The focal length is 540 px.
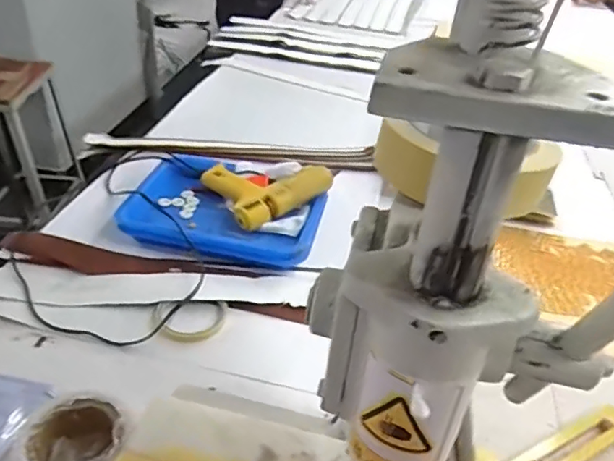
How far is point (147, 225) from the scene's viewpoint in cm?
73.2

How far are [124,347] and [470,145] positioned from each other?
1.719 feet

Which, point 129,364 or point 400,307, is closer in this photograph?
point 400,307

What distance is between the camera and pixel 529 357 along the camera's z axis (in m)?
0.301

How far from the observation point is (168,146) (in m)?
0.944

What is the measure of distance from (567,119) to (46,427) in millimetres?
490

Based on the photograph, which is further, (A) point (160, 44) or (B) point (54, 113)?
(A) point (160, 44)

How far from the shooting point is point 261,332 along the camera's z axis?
0.665 meters

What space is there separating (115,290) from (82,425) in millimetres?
201

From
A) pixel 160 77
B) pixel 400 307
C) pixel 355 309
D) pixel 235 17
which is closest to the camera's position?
pixel 400 307

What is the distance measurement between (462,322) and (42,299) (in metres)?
0.576

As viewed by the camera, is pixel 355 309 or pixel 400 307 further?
pixel 355 309

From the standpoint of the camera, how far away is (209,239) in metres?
0.751

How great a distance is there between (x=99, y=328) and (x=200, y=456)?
240mm

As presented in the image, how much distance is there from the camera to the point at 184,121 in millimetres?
1148

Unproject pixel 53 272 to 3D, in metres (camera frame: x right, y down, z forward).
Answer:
(-0.327, 0.054, 0.686)

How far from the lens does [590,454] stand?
0.481 meters

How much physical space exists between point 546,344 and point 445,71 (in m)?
0.174

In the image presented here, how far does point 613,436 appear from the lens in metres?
0.497

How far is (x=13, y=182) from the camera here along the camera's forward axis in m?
1.733

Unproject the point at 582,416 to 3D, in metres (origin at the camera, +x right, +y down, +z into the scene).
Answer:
(0.261, 0.177, 0.517)

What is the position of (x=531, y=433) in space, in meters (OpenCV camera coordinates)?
(0.208, 0.188, 0.504)

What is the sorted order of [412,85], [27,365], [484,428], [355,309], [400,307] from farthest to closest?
[27,365] → [484,428] → [355,309] → [400,307] → [412,85]
